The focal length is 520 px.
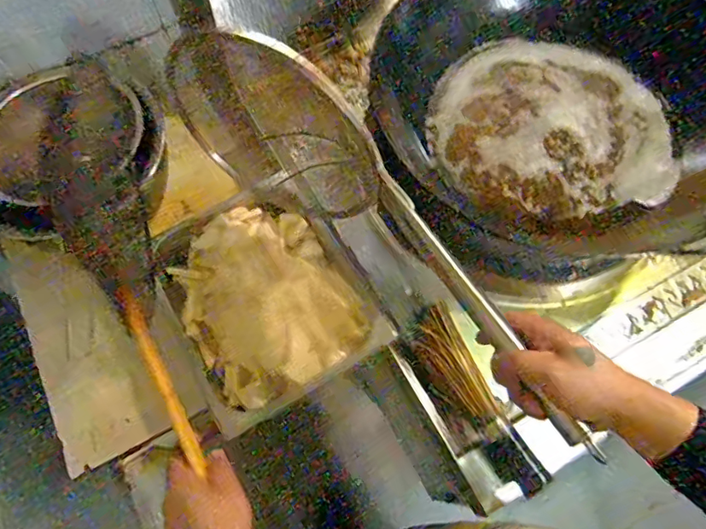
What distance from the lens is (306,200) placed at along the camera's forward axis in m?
0.813

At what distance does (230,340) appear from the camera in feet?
2.450

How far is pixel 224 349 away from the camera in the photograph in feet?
2.458

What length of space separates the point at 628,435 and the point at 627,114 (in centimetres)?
58.5

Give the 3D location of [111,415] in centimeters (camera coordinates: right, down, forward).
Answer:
(-37.7, 23.6, 80.5)

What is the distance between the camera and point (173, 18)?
879mm

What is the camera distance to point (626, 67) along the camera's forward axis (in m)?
0.855

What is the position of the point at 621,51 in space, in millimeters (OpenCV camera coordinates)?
(436, -346, 850)

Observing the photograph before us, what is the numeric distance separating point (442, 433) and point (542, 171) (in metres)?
0.414

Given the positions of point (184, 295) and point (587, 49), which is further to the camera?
point (587, 49)

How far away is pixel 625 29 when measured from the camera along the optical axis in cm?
83.1

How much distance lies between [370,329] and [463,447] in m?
0.205

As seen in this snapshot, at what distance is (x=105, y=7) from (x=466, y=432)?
0.870m

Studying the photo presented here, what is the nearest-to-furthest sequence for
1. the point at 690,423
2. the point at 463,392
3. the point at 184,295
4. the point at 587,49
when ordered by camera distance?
the point at 690,423, the point at 463,392, the point at 184,295, the point at 587,49

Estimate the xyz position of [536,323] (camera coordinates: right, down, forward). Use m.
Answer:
(0.159, 0.052, 0.452)

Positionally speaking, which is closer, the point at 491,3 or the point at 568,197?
the point at 568,197

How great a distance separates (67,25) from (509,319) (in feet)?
2.741

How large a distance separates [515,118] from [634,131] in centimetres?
18.5

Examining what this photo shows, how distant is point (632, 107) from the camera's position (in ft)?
2.736

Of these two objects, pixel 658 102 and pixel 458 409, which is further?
pixel 658 102

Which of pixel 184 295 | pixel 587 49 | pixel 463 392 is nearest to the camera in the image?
pixel 463 392

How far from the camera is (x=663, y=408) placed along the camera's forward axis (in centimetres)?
42.0

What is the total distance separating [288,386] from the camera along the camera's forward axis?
0.744m
